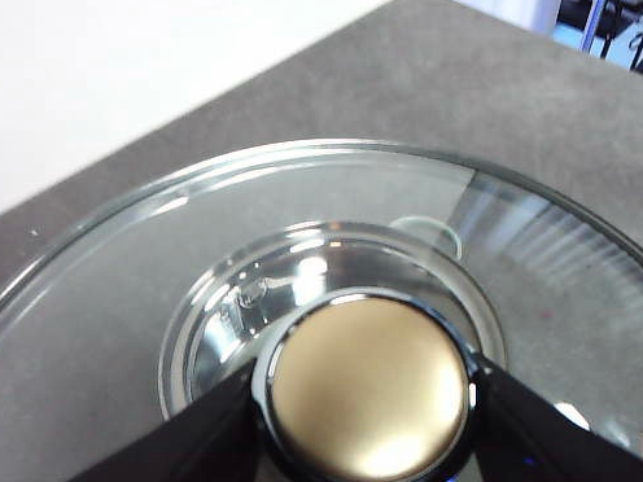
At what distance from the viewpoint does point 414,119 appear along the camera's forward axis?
0.794m

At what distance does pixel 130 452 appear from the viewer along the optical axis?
0.295ft

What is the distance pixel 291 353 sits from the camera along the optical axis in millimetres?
108

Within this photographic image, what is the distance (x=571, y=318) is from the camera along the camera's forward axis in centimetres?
53.0

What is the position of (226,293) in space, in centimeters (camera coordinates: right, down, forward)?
(-3.1, 1.7, 19.8)

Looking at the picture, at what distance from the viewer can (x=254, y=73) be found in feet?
2.897

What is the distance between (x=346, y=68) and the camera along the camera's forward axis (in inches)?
34.91

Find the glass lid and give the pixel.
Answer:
[563,267]

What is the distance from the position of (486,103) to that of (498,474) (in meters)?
0.773

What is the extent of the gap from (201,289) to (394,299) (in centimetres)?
9.8

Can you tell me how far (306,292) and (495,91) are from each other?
72.0 centimetres

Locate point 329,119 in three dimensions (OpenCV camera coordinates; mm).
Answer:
(12, -164, 801)

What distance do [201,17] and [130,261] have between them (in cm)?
64.4

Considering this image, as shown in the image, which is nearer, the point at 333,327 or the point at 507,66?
the point at 333,327

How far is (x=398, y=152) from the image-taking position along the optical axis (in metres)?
0.218

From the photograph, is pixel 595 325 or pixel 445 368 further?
pixel 595 325

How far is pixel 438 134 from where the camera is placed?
2.525 feet
